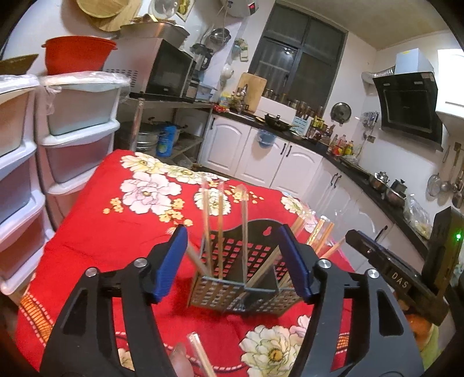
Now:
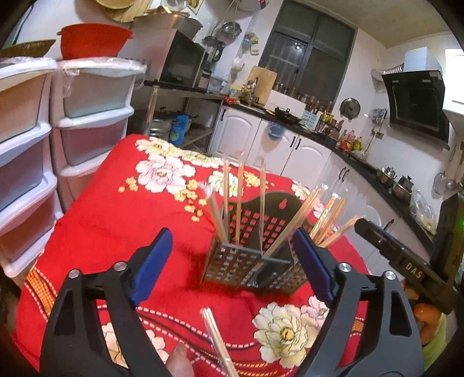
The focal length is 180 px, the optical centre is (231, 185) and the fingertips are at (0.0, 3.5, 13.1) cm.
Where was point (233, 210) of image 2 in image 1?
[215, 239]
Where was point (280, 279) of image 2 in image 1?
[267, 304]
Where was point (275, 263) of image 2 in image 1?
[259, 292]
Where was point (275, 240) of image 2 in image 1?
[261, 265]
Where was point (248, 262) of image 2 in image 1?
[231, 292]
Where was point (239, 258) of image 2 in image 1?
[222, 288]
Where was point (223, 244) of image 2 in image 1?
[204, 277]
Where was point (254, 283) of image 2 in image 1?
[241, 307]
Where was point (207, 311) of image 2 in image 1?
[194, 336]
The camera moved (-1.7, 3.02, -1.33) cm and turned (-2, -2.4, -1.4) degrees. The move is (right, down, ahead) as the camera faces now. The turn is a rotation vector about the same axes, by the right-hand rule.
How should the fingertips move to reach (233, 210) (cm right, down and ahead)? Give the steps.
In image 1: (215, 239)
Lens distortion: too large to triangulate
Estimated depth ≈ 26.6 cm
Right of the camera = (x - centre x) × depth / focal length = (233 - 231) × 26.6 / 180 = 0.3 cm
Down from the camera = (y - centre y) × depth / focal length = (210 - 185) × 26.6 / 180 = 3.7 cm
From the fingertips = (right, down, depth) - fingertips = (0.3, 3.7, 26.6) - (0.0, 3.5, 13.1) = (0.3, 0.2, 13.5) cm
If I closed now, would that point be between the fingertips? no
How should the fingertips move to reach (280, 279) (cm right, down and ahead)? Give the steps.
In image 1: (267, 304)
Lens distortion: too large to triangulate
Estimated depth ≈ 24.7 cm
Right of the camera ≈ 7.8 cm
Down from the camera ≈ 14.9 cm
From the fingertips = (right, down, depth) - fingertips = (7.8, 14.9, 24.7) - (0.0, 3.5, 13.1) = (7.8, 11.4, 11.6) cm
If I closed now, would that point be between the fingertips? no
